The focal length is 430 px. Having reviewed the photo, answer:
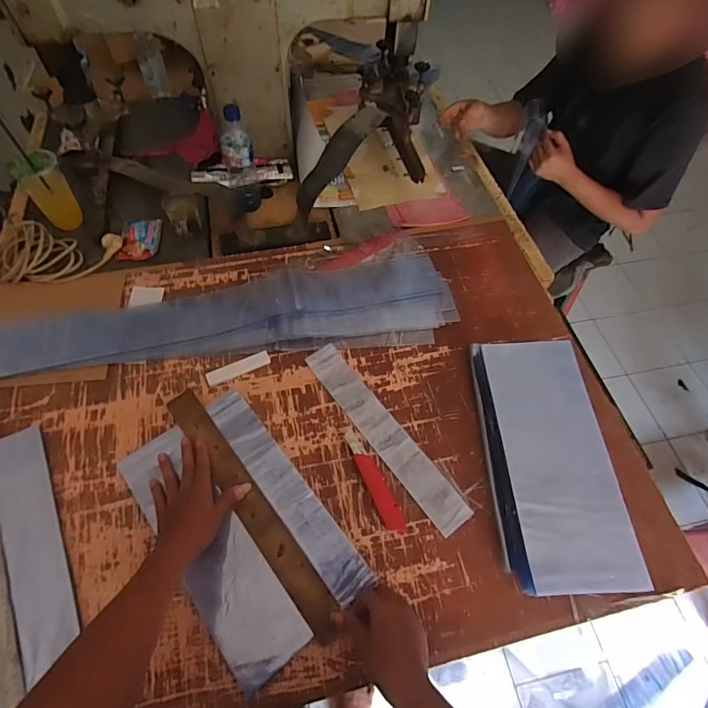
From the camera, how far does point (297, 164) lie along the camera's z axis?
1.064 meters

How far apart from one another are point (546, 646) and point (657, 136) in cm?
147.2

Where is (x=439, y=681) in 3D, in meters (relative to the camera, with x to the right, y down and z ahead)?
(0.256, 0.984, 1.279)

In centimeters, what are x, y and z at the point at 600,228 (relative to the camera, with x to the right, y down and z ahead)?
(77.9, -39.7, 134.6)

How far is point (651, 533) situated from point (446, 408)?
36.9 cm

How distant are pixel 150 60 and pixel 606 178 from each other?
1.344 meters

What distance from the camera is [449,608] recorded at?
1.970 ft

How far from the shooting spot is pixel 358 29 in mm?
1518

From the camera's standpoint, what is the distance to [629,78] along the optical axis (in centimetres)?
105.4

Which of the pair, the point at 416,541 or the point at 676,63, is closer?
the point at 416,541

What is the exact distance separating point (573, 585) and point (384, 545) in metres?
0.258

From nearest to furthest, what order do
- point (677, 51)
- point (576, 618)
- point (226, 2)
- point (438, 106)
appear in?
point (576, 618)
point (226, 2)
point (677, 51)
point (438, 106)

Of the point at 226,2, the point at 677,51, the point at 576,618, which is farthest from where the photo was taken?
the point at 677,51

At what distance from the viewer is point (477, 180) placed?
111.8cm

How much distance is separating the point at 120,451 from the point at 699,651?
5.676ft

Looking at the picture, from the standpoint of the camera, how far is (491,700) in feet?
4.093

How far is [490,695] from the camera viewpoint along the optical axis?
4.117 ft

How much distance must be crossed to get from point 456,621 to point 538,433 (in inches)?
11.47

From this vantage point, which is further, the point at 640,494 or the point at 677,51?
the point at 677,51

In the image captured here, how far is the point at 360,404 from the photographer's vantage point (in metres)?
0.752

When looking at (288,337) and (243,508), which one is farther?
(288,337)

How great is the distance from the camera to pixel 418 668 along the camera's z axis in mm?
495

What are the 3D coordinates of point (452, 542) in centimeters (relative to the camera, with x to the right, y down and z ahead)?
(15.0, 28.5, 64.5)
